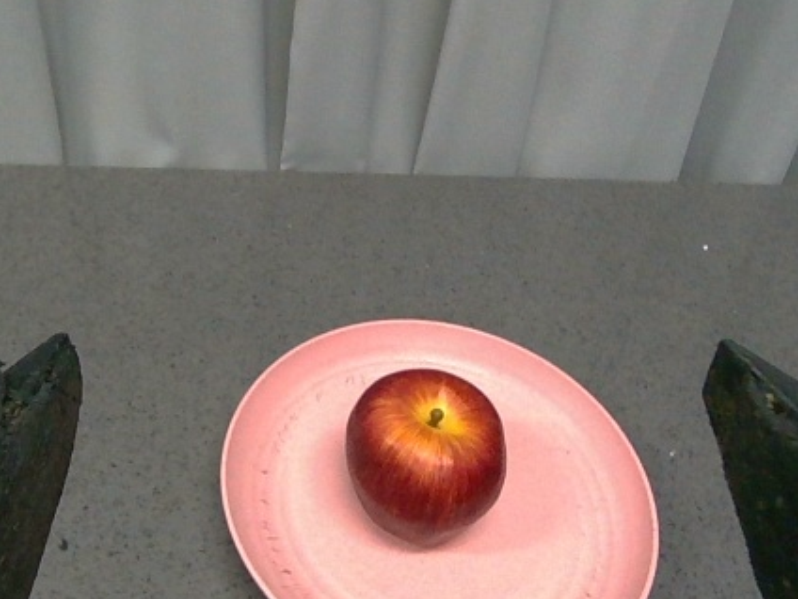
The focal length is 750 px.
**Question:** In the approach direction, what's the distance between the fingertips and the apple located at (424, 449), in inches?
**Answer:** 7 in from the fingertips.

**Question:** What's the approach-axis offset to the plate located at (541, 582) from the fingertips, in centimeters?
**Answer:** The plate located at (541, 582) is 15 cm ahead.

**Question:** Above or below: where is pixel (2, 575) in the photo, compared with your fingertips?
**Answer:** In the photo, pixel (2, 575) is below the fingertips.

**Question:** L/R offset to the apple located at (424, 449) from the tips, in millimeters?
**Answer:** 41 mm to the right.

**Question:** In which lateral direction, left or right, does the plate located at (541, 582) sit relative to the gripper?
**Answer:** Right, no doubt.

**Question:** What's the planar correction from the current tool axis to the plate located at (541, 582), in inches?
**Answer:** It's 4 in to the right and 11 in down in the gripper's frame.

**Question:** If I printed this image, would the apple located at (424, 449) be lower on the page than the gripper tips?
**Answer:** Yes.

